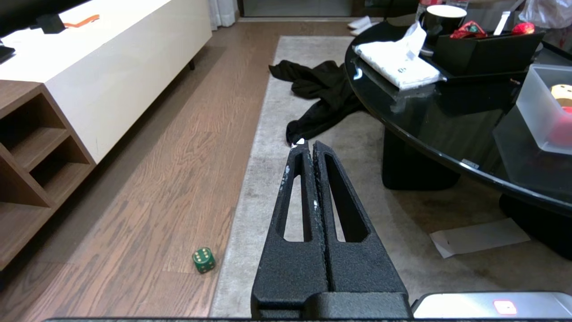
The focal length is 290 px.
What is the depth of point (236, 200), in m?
0.956
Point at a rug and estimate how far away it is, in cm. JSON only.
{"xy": [410, 213], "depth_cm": 88.4}
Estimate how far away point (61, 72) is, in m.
0.792
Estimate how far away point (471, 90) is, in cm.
60.4
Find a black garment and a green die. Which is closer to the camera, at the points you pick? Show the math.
Black garment: pixel (320, 82), depth ≈ 134.5 cm
Green die: pixel (203, 258), depth ≈ 76.1 cm
Comparison: 76.1 < 134.5
Answer: green die
